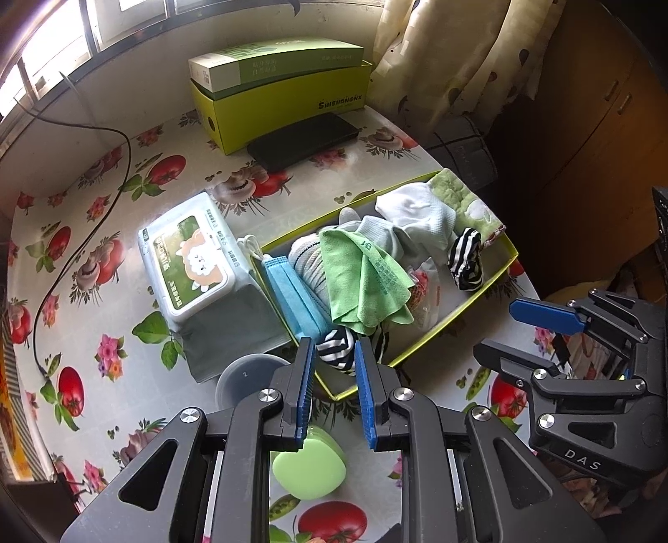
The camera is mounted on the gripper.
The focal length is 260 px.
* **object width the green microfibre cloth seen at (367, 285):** 0.071 m
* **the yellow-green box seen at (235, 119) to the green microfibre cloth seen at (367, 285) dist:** 0.286 m
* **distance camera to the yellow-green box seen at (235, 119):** 0.283 m
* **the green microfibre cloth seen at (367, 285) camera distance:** 0.203 m
